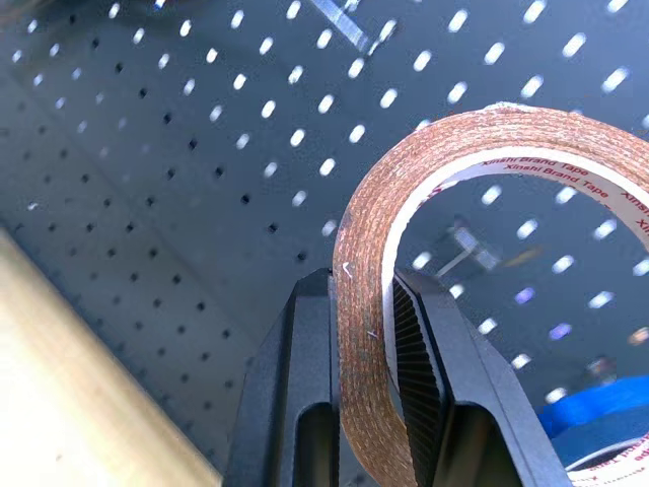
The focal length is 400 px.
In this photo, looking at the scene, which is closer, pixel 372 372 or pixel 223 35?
pixel 372 372

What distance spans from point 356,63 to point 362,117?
0.026 m

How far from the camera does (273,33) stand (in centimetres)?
20.4

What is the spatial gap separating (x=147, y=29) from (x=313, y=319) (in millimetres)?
232

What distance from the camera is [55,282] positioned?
11.17 inches

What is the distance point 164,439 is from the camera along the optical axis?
10.47 inches

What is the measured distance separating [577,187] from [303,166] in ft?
0.434

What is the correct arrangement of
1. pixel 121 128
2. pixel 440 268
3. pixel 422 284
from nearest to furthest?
pixel 422 284 → pixel 440 268 → pixel 121 128

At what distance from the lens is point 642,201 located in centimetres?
9.2

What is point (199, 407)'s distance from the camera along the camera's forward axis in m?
0.270

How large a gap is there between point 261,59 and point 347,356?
0.173 meters

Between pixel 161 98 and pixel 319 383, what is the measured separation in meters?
0.225

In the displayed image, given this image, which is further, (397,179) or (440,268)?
(440,268)

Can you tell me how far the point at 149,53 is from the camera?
9.16 inches

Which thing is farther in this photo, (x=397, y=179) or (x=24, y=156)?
(x=24, y=156)

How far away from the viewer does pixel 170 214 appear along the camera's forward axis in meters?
0.247

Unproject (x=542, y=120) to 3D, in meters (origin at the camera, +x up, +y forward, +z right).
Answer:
(0.030, 0.098, 0.055)

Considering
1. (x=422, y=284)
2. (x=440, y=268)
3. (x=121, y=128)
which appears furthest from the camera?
(x=121, y=128)

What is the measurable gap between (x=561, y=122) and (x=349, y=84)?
116 mm

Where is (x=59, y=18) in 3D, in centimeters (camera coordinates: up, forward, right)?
(14.1, 24.8, -16.4)

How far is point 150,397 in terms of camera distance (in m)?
0.278

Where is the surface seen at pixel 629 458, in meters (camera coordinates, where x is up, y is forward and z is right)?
(-0.051, 0.092, 0.072)

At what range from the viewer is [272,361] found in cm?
6.6
